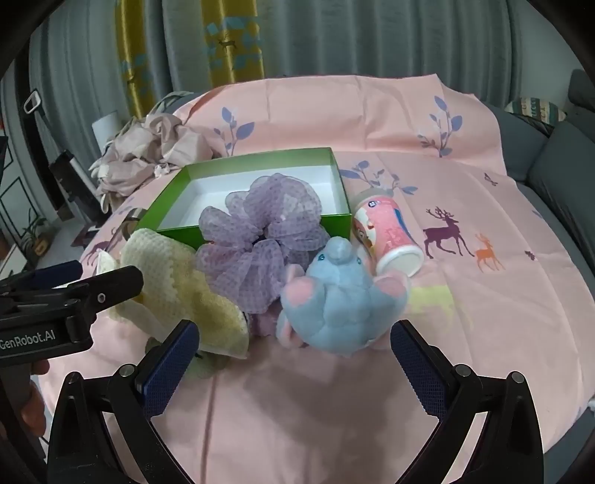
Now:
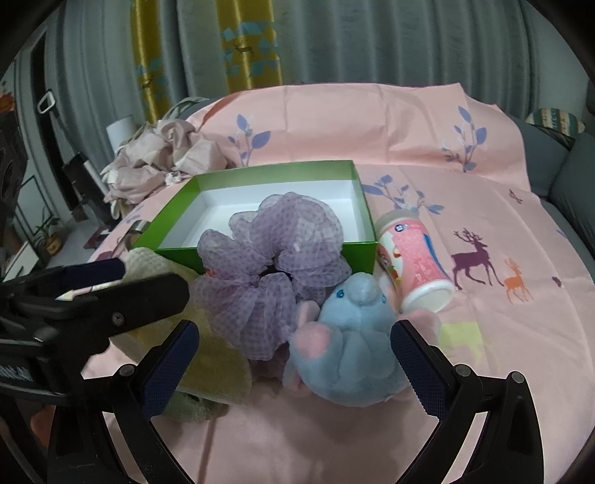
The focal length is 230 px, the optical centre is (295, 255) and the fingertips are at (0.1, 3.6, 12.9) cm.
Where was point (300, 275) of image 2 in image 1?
[287, 240]
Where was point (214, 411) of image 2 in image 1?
[216, 364]
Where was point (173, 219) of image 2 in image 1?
[167, 205]
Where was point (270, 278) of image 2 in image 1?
[262, 243]
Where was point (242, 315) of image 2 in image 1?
[239, 274]
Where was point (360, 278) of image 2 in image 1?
[336, 240]
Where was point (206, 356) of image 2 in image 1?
[208, 316]
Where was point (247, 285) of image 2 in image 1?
[242, 250]
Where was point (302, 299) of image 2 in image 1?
[289, 262]
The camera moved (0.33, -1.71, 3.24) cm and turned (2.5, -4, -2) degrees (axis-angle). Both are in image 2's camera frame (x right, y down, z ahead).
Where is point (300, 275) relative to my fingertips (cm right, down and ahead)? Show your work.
Same point in image 1: (287, 240)
Lens distortion: small
Corrected for the turn = (287, 240) rotated by (-2.5, 4, 2) degrees = (303, 250)
Disparity in y = 250 − 275 = -25 px
Pixels from centre = 250 − 255 = -5 px
Depth = (focal length × move down − pixels from centre × move ahead) ÷ disparity = (230 × (-1.71) − (-5) × 3.24) ÷ (-25) = (-393.3 − (-16.2)) ÷ (-25) = -377.1 ÷ (-25) = 15.1 cm
Right of the camera = (x − centre x) × depth ÷ focal length = (300 − 295) × 15.1 ÷ 230 = 0.3 cm
Down from the camera = (y − centre y) × depth ÷ focal length = (275 − 255) × 15.1 ÷ 230 = 1.3 cm
From the fingertips = (right, down, depth) − fingertips = (0.3, 1.3, 15.1) − (0.1, 3.6, 12.9) = (0.2, -2.3, 2.2) cm
Between the fingers? no
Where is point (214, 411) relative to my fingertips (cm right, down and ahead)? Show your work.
Same point in image 1: (216, 364)
Lens distortion: too large to triangulate
Depth by eye ≈ 14.1 cm
Right of the camera ≈ -6.3 cm
Down from the camera ≈ 12.2 cm
From the fingertips = (right, down, depth) − fingertips = (-6.3, 12.2, 14.1) − (0.1, 3.6, 12.9) = (-6.4, 8.6, 1.2) cm
Between the fingers? no
